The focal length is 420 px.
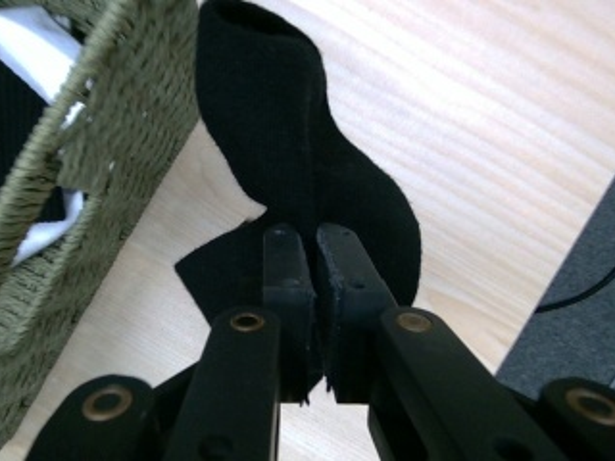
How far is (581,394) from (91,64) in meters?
0.140

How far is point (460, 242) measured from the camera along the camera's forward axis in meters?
0.252

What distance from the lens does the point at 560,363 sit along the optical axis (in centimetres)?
95.0

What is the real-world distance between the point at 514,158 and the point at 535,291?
7.8 cm

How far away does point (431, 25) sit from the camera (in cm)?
24.9

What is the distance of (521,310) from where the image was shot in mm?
255

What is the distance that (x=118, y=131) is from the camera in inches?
6.23

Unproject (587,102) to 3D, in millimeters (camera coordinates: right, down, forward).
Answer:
(160, -74, 255)

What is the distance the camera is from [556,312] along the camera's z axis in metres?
0.946

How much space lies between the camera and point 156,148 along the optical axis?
0.677ft

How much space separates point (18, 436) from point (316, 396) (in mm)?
185

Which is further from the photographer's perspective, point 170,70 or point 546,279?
point 546,279

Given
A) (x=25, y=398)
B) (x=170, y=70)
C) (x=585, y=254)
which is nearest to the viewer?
(x=170, y=70)

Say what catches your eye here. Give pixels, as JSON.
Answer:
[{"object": "black sock", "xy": [296, 156]}]

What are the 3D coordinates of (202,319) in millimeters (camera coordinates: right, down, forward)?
(-63, 53, 243)

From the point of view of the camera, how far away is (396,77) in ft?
0.814

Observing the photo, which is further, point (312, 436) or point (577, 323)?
point (577, 323)

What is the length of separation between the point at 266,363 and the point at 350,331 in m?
0.023
